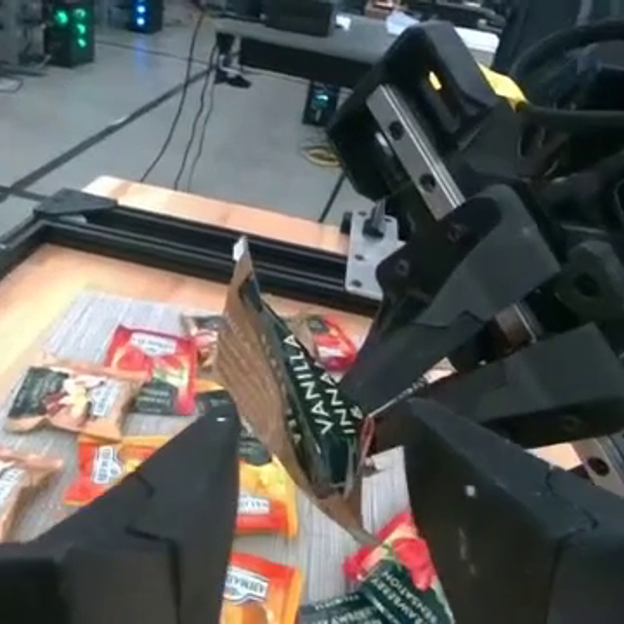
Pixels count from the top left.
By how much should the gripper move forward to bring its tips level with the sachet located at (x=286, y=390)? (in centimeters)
2.9
